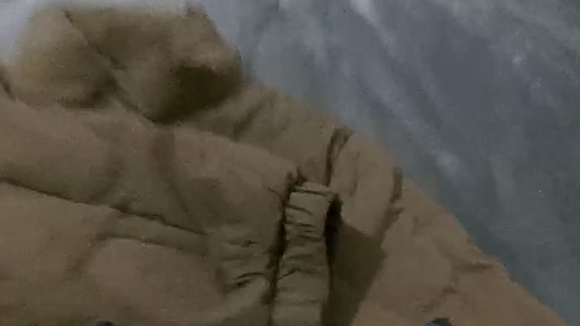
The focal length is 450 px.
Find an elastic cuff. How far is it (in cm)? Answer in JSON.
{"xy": [306, 248], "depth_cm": 21.4}
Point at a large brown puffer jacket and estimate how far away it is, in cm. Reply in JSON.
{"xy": [139, 233], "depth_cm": 21.9}
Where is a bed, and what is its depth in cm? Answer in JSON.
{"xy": [523, 103], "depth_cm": 41.9}
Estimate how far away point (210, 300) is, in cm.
19.6
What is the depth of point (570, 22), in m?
0.610
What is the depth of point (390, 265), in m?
0.242
